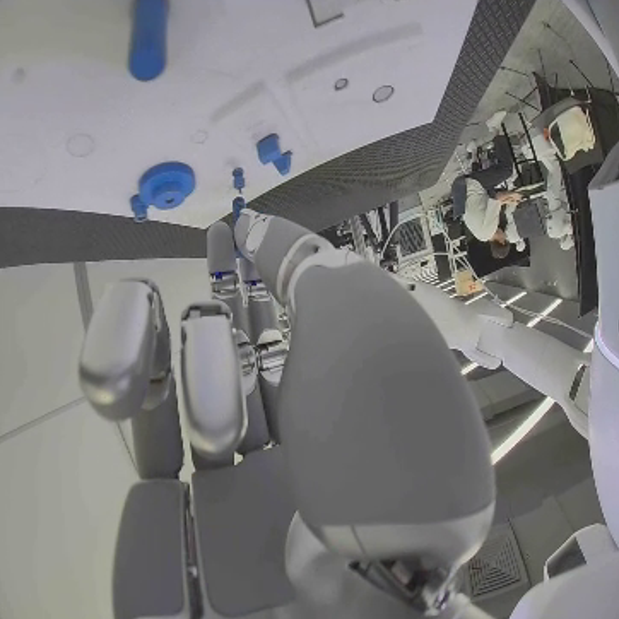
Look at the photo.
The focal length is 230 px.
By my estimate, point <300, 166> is eleven inches from the camera.
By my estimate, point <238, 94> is six inches from the camera.
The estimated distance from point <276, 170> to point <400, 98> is six inches.
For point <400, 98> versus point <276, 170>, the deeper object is point <276, 170>.
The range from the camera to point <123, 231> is ten inches.
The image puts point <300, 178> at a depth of thirteen inches.
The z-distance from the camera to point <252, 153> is nine inches.
